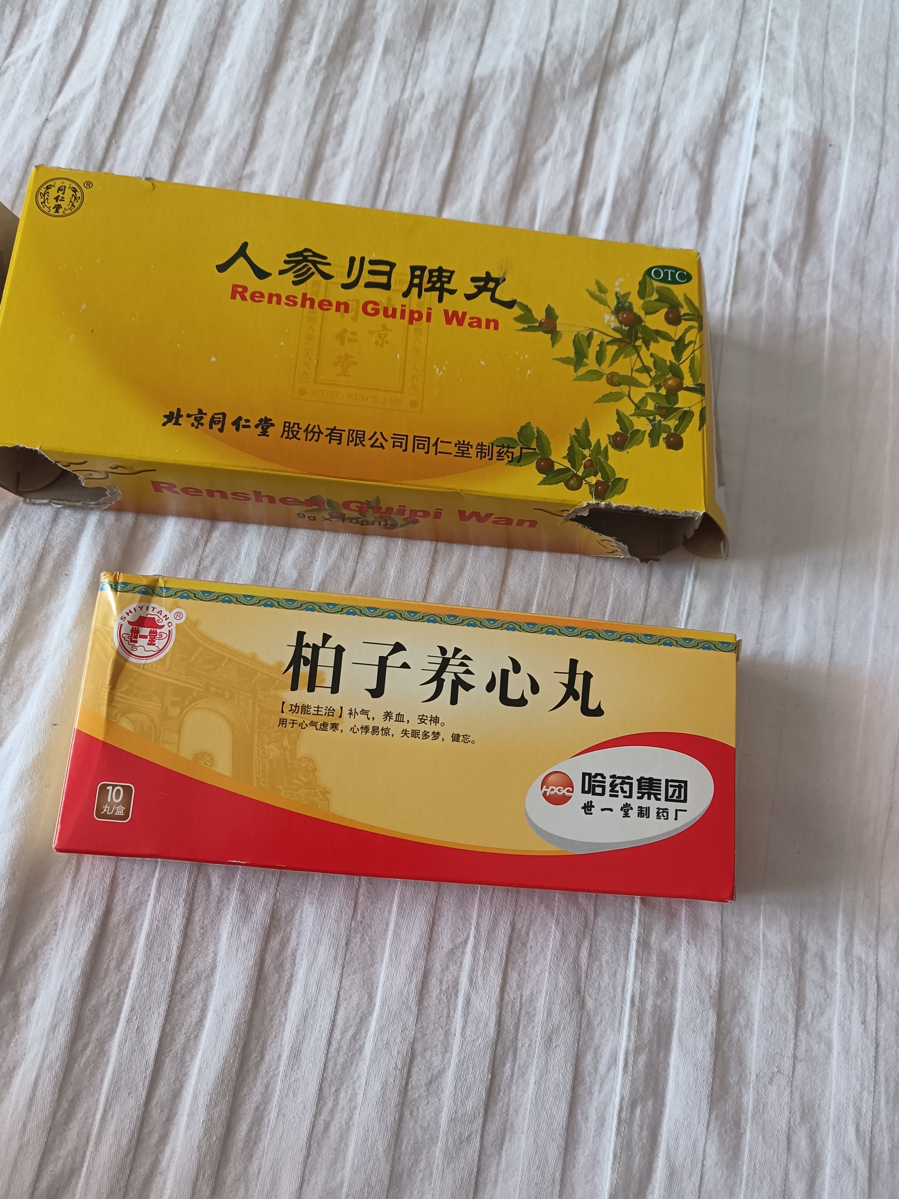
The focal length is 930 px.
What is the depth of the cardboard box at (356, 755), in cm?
23.4
